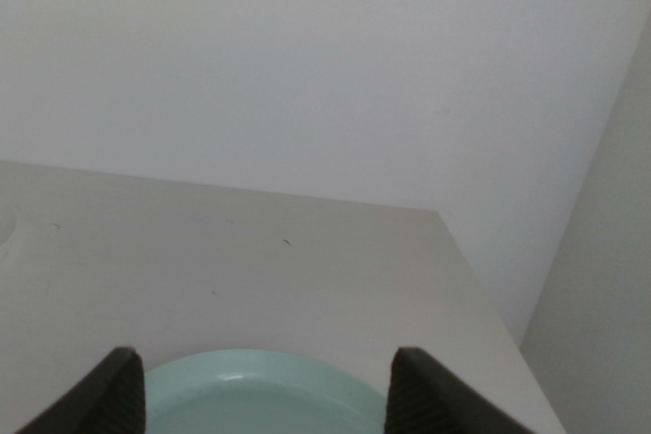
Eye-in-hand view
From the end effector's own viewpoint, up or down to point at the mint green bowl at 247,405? down
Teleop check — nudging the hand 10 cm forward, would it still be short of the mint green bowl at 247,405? yes
